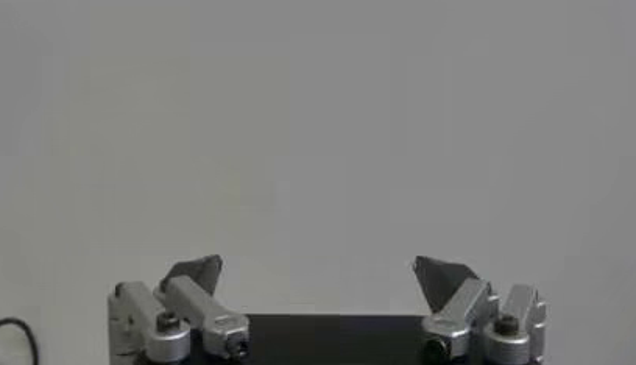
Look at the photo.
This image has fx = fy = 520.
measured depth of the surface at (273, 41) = 48.8 cm
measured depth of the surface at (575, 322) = 42.6 cm
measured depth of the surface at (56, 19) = 55.5 cm
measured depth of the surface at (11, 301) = 61.5 cm
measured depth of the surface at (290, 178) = 49.3 cm
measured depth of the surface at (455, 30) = 43.0 cm
